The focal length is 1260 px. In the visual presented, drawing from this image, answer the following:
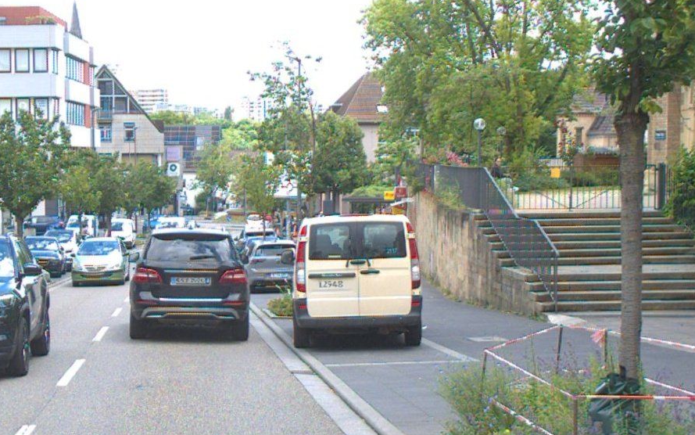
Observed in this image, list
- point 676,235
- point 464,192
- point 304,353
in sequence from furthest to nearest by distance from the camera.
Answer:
point 464,192
point 676,235
point 304,353

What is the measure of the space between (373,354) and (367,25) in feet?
118

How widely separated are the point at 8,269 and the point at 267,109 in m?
12.6

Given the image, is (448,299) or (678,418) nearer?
(678,418)

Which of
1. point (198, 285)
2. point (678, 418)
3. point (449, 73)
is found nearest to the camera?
point (678, 418)

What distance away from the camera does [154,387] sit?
13.4 m

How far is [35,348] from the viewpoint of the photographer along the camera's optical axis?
15329mm

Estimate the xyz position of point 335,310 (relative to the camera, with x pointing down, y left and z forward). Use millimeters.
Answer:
(1258, 171, 17987)

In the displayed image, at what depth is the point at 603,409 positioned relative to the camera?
8255mm

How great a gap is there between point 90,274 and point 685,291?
22.4 m

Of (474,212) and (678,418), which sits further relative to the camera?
(474,212)

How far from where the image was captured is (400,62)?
5269cm

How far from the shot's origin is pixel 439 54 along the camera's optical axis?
50963mm

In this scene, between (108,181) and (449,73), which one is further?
(108,181)

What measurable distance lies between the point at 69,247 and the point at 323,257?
35413mm

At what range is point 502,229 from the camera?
26741mm

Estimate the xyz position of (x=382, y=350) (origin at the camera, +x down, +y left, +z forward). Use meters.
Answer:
(1.76, -0.48, 17.64)

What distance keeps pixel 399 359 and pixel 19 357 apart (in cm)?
491

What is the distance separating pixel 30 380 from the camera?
1393 cm

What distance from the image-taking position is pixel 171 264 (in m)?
19.0

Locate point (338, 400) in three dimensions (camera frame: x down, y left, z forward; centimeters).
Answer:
(177, 9, 1281)

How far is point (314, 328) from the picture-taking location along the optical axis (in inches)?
741

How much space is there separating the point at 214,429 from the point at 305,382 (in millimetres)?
3816
